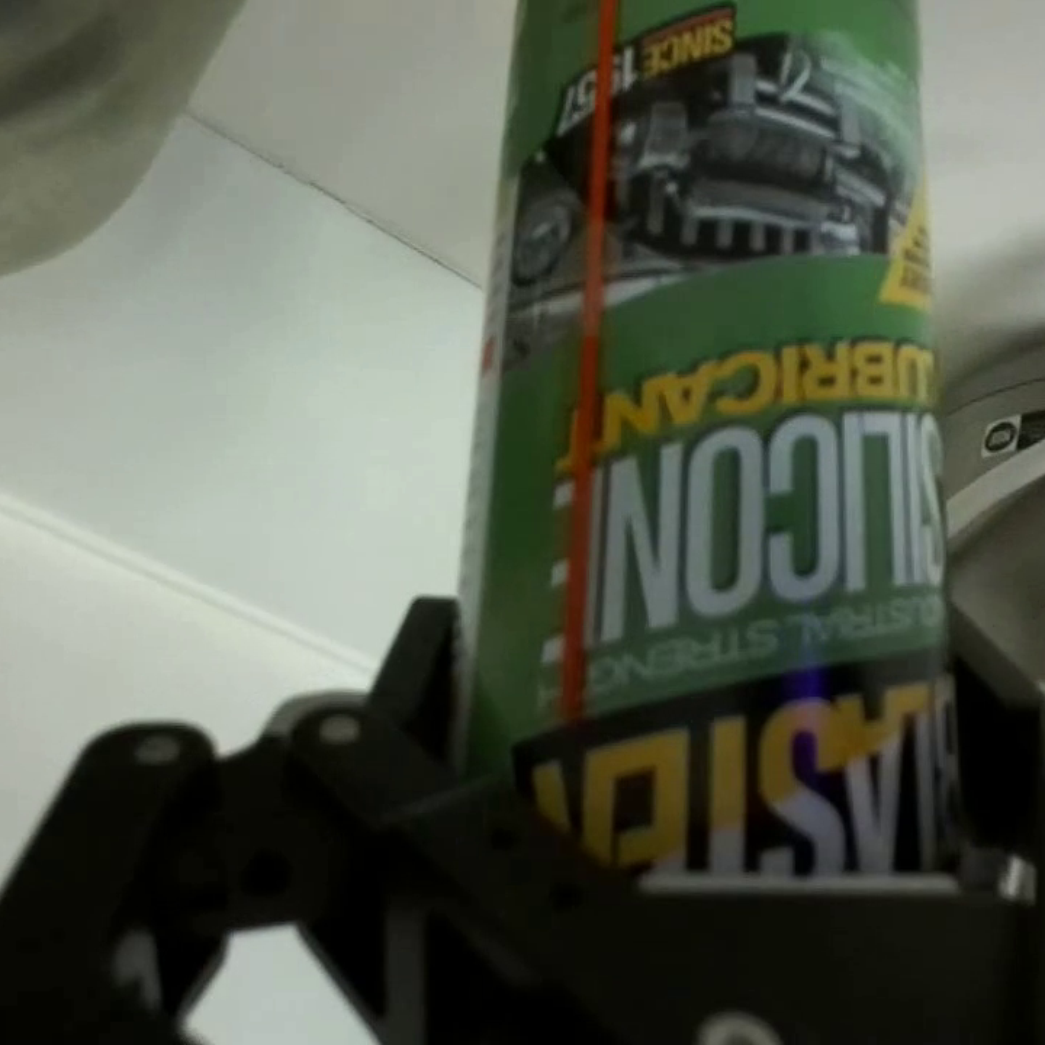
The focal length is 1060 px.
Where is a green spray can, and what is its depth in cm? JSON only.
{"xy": [752, 756], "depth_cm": 11.0}
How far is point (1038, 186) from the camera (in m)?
0.289
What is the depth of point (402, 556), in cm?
39.7
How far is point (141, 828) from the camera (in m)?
0.100
